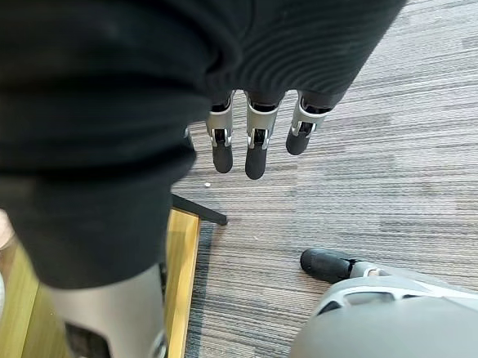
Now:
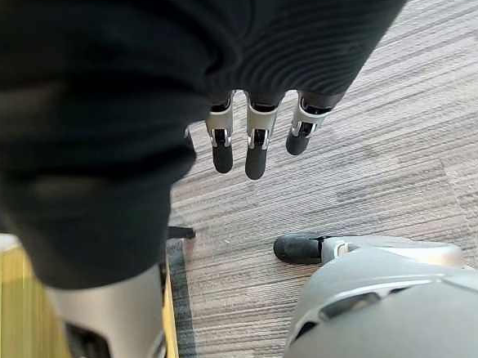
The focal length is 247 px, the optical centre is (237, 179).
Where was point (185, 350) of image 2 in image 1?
[192, 327]
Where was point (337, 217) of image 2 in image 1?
[374, 245]
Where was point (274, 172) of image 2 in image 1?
[320, 184]
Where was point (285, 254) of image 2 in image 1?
[311, 267]
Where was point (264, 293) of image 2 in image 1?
[279, 298]
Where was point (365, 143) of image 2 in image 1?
[425, 179]
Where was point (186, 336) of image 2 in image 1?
[196, 314]
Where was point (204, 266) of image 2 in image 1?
[228, 255]
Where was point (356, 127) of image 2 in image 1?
[419, 160]
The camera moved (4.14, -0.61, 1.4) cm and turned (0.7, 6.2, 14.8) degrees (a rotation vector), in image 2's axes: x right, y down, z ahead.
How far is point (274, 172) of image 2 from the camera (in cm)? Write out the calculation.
Match in image 1: (320, 184)
Lens distortion: small
With the camera's turn undone = (320, 184) rotated by (-0.7, -6.2, -14.8) degrees = (290, 169)
Shift in x = 290 − 274 = 16 px
Pixels from centre = 290 − 237 = 53 px
Depth = (focal length × move right − pixels from centre × move ahead) ÷ shift = (247 × 4.14 − 53 × 1.4) ÷ 16 = (1022.58 − 74.2) ÷ 16 = 948.38 ÷ 16 = 59.3 cm
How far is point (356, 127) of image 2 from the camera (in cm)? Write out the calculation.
Match in image 1: (419, 160)
Lens distortion: small
With the camera's turn undone = (419, 160) rotated by (-0.7, -6.2, -14.8) degrees = (371, 125)
Shift in x = 371 − 356 = 15 px
Pixels from centre = 371 − 237 = 134 px
Depth = (focal length × move right − pixels from centre × move ahead) ÷ shift = (247 × 4.14 − 134 × 1.4) ÷ 15 = (1022.58 − 187.6) ÷ 15 = 834.98 ÷ 15 = 55.7 cm
